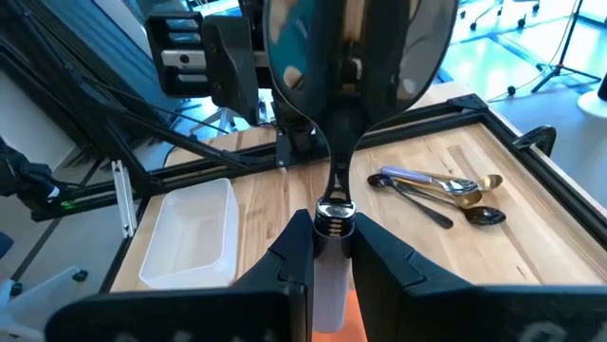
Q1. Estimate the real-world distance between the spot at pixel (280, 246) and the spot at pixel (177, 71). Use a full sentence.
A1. The Euclidean distance from the spot at pixel (280, 246) to the spot at pixel (177, 71) measures 7.5 inches.

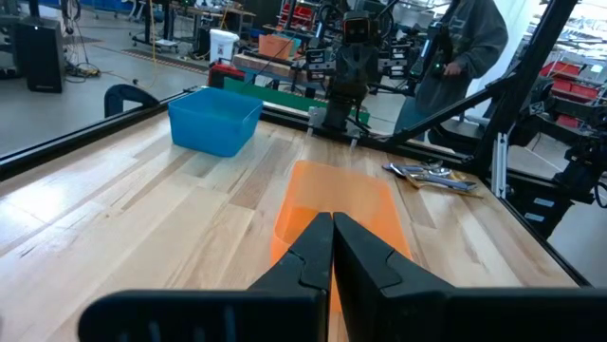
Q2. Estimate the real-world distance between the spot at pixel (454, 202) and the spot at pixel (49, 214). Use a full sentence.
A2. The Euclidean distance from the spot at pixel (454, 202) to the spot at pixel (49, 214) measures 23.8 inches.

